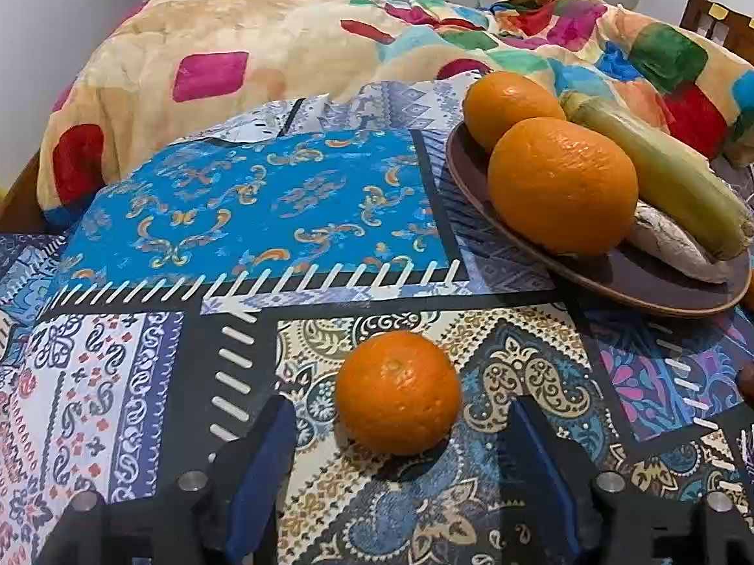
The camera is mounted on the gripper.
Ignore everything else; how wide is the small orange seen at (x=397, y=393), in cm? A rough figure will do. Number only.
4

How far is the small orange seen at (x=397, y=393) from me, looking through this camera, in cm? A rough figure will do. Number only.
10

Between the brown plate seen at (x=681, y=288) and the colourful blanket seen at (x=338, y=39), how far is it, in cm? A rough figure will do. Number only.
47

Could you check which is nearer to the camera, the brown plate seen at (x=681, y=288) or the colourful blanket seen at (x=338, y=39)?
brown plate

